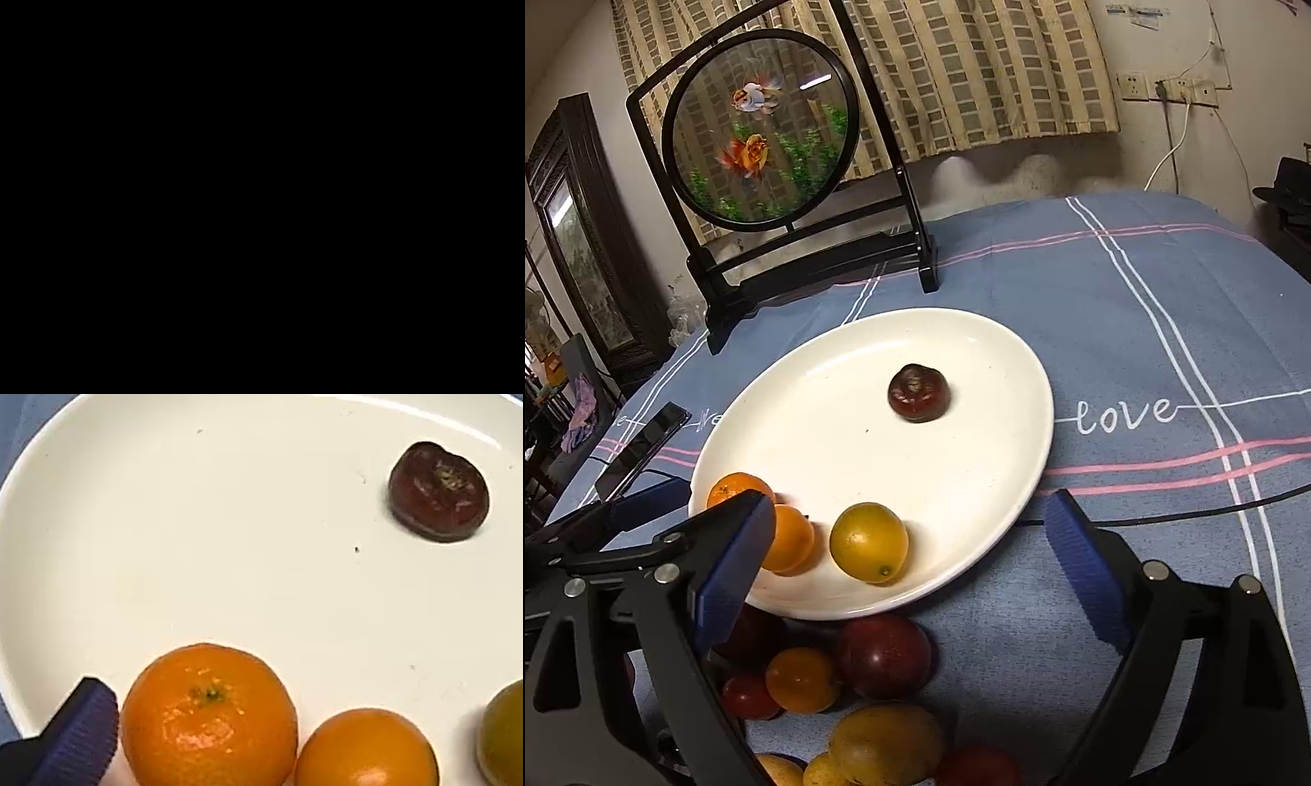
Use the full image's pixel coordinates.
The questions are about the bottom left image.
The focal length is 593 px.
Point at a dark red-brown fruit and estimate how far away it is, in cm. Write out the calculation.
Location: (438, 506)
Opposite edges: (390, 471), (485, 518)
Size in the image = √((485 - 390)² + (518 - 471)²) = 106 px
Real size ≈ 4.3 cm
Depth = focal length × real size / size in the image = 593 × 4.3 / 106 = 24.1 cm
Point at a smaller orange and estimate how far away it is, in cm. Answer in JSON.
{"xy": [367, 780], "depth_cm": 12.9}
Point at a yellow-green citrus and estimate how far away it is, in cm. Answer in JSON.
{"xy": [520, 755], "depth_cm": 14.6}
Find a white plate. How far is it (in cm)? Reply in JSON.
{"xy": [235, 448], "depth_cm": 25.1}
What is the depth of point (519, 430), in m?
0.273
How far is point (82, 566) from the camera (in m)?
0.190
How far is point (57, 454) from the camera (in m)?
0.199
